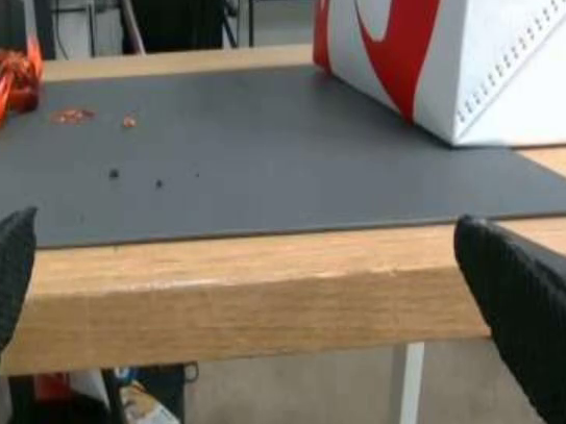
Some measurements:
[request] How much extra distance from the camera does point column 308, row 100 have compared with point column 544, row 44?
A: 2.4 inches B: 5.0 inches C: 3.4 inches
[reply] B: 5.0 inches
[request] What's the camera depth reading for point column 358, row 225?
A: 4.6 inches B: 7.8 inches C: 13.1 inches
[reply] B: 7.8 inches
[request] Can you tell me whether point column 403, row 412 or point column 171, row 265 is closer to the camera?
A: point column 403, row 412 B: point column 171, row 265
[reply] B: point column 171, row 265
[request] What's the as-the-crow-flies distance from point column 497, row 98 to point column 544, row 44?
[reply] 1.2 inches
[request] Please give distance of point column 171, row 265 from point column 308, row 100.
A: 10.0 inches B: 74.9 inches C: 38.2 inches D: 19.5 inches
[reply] A: 10.0 inches
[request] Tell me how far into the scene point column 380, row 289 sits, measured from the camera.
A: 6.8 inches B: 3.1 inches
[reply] A: 6.8 inches
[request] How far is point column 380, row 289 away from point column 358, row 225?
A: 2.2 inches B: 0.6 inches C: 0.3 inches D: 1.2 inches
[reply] D: 1.2 inches
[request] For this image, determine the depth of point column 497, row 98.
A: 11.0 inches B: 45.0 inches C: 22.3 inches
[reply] A: 11.0 inches
